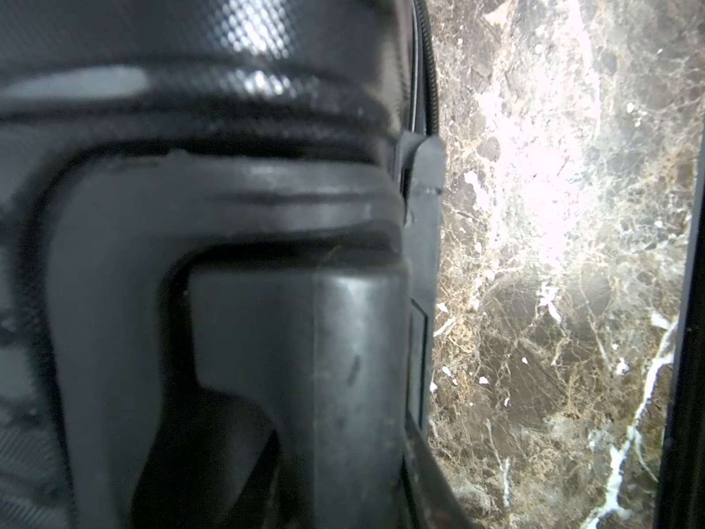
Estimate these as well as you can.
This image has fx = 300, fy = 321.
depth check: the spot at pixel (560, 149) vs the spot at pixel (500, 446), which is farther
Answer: The spot at pixel (500, 446).
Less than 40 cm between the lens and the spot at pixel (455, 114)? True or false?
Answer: True.
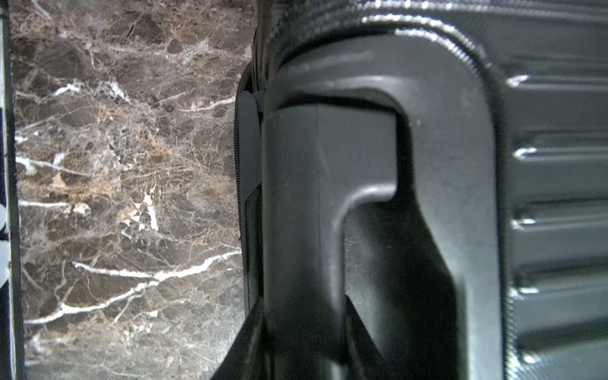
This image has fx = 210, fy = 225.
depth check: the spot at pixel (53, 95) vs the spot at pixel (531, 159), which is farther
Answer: The spot at pixel (53, 95).
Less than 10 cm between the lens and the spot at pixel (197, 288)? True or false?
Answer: False.
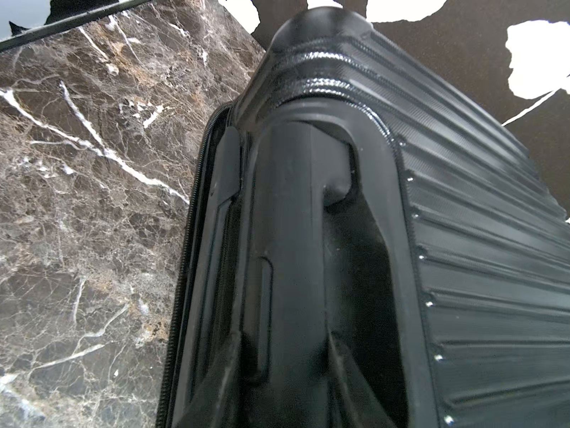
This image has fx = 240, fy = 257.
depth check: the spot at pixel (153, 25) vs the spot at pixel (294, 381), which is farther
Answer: The spot at pixel (153, 25).
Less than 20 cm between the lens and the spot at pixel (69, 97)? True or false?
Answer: False.
